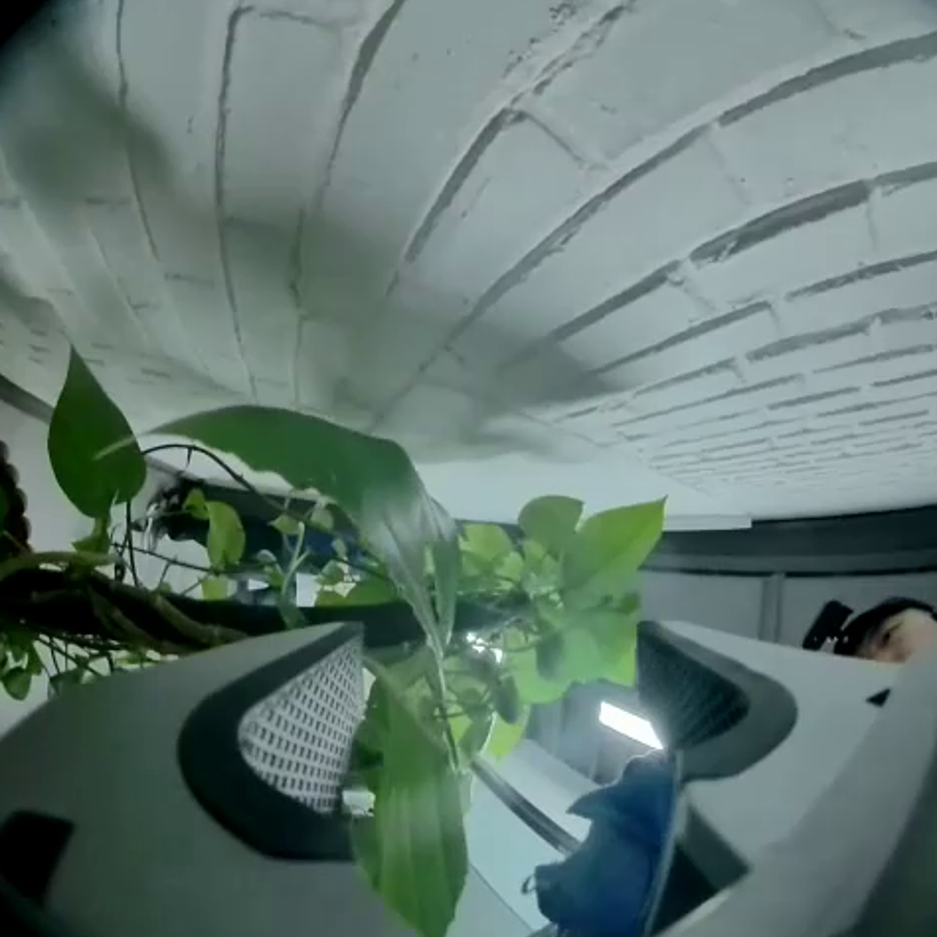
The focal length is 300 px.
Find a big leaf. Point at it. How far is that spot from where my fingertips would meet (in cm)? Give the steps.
Where the fingertips would meet: at (526, 618), depth ≈ 11.0 cm
Big leaf: at (609, 548), depth ≈ 42.8 cm
Ahead = object depth − fingertip depth = 42.8 − 11.0 = 31.8 cm
Right of the fingertips ≈ 14.8 cm
Down from the fingertips ≈ 4.7 cm
Distance = √(ahead² + right² + down²) = √(31.8² + 14.8² + 4.7²) = 35.4 cm
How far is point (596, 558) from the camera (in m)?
0.439
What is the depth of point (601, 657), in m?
0.332
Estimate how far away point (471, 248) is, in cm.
16.3
